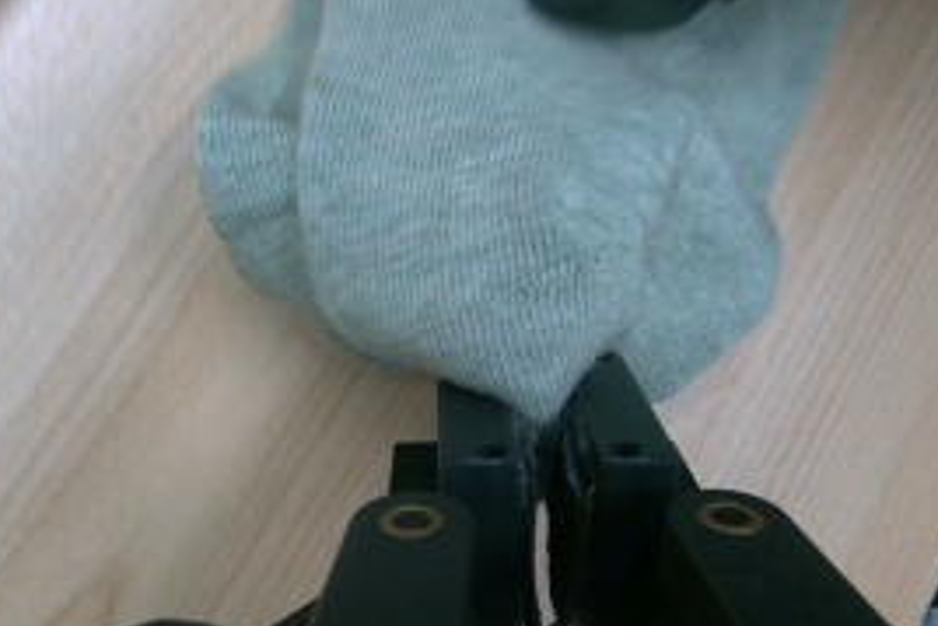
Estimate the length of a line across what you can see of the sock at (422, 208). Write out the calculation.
Actual size ≈ 6.7 cm
Endpoints: (208, 208), (768, 208)
Apparent size = 768 - 208 = 560 px
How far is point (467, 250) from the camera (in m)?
0.078
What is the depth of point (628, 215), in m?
0.082
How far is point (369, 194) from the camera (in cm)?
7.7
